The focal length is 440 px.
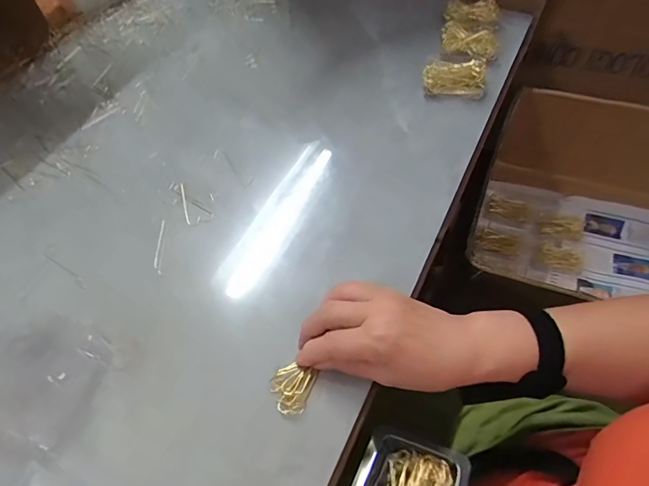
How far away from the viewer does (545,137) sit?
0.710 m

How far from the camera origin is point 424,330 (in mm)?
331

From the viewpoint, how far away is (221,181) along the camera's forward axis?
1.582 feet

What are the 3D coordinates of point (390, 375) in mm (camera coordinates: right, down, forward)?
(49, 100, 333)

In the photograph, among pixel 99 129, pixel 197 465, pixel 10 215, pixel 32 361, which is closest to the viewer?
pixel 197 465

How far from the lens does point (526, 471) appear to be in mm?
373

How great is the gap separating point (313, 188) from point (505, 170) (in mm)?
463

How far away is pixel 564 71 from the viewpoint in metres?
0.711

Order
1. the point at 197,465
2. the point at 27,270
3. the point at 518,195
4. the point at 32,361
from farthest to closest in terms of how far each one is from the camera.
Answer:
the point at 518,195
the point at 27,270
the point at 32,361
the point at 197,465

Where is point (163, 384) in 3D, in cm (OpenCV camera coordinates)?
(-13.1, 11.5, 36.3)

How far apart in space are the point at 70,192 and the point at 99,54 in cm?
25.7

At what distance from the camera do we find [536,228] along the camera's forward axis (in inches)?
30.85

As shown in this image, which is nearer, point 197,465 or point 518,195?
point 197,465

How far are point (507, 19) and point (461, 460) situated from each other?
0.576 metres

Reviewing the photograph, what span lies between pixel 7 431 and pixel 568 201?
0.841 m

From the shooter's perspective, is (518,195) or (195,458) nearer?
(195,458)

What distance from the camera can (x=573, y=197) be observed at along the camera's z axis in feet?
2.566

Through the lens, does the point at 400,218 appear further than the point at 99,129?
No

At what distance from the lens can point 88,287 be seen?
1.354ft

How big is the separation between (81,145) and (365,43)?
405 millimetres

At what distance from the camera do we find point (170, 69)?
60.8cm

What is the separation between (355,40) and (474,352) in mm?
493

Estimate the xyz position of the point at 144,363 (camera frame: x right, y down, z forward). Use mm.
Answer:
(-150, 100, 370)
